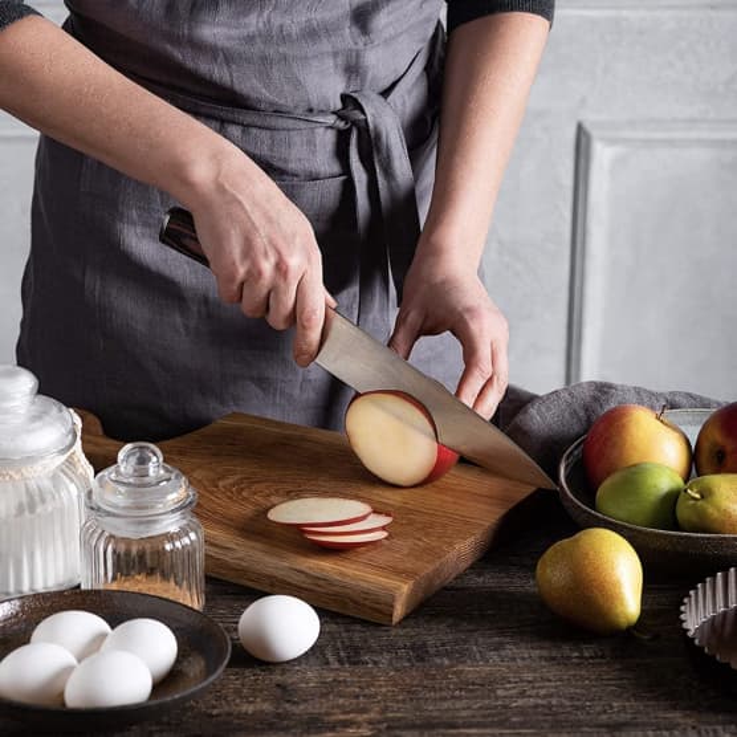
From the lens, the yellow pear at (593, 581) is about 1.25 metres away.
The distance of the red apple at (396, 438) from the yellow pear at (593, 581) is about 0.26 metres.
The z-distance from the camera to the red apple at (396, 438) is 1.47 metres.
The depth of the knife is 1.49 metres.
When the glass jar lid at (142, 484) and the gray linen cloth are compared by distance to the camera, the closer is the glass jar lid.
